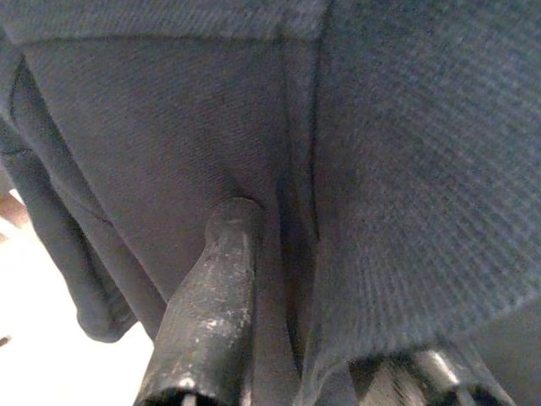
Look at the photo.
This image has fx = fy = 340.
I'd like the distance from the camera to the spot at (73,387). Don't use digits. Eighty-four centimetres
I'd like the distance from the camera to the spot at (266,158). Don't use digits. Nine centimetres
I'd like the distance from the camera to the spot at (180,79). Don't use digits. Eight centimetres
